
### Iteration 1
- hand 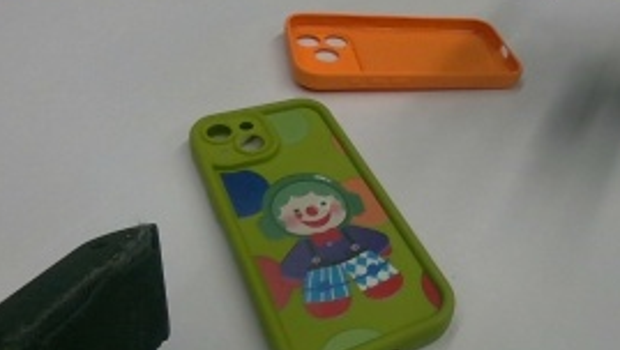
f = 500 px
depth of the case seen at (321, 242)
Around 0.214 metres.

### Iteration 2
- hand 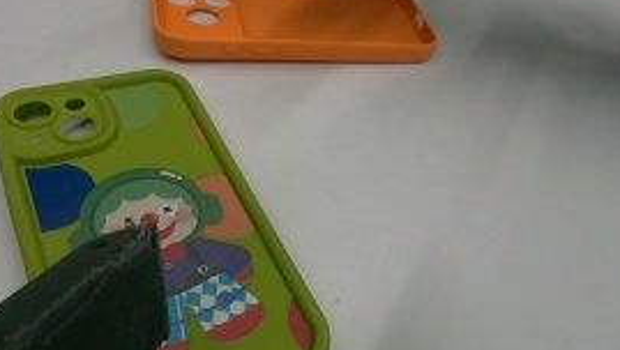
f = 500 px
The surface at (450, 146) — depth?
Approximately 0.241 metres.

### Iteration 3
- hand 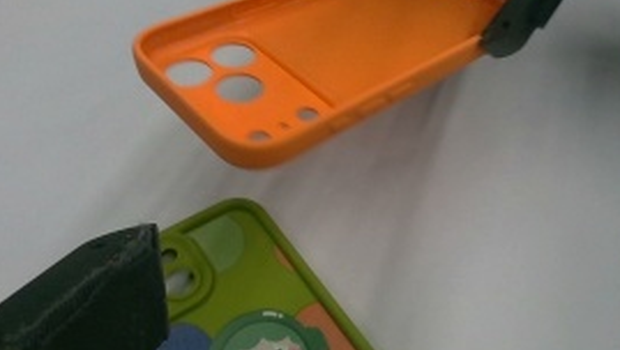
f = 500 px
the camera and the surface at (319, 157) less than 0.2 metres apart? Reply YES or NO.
NO
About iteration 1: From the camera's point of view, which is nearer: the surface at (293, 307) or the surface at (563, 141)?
The closer one is the surface at (293, 307).

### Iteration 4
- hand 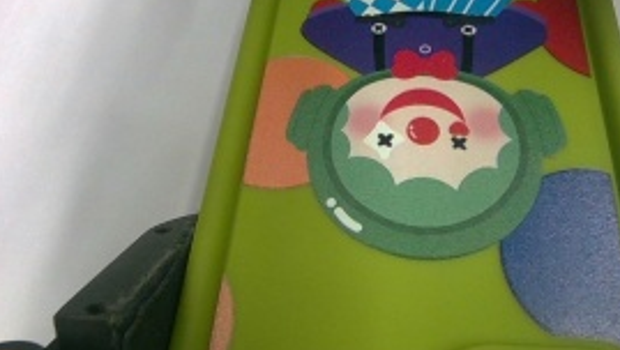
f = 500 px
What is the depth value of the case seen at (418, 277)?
Close to 0.069 metres.
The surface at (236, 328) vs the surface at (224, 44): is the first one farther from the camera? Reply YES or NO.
NO

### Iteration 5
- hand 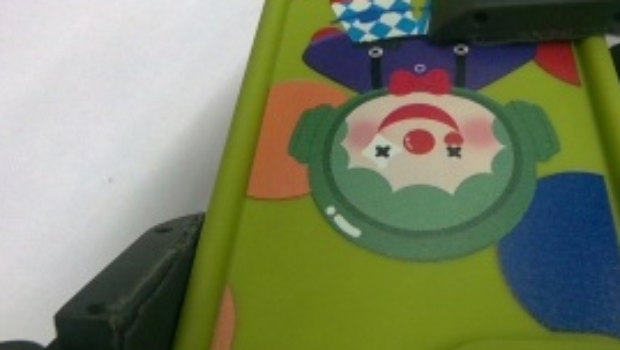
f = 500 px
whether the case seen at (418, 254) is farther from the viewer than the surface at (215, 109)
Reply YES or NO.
NO
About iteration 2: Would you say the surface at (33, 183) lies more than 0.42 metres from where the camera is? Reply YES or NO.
NO
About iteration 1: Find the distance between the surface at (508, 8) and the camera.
I'd estimate 0.405 metres.
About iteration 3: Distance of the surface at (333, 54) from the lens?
0.200 metres, roughly.
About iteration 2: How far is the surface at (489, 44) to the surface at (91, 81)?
Close to 0.227 metres.
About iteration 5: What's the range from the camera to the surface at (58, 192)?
Looks like 0.189 metres.
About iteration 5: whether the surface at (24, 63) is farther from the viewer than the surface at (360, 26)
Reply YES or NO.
YES
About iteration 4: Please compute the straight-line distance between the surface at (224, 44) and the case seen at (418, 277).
Straight line: 0.156 metres.
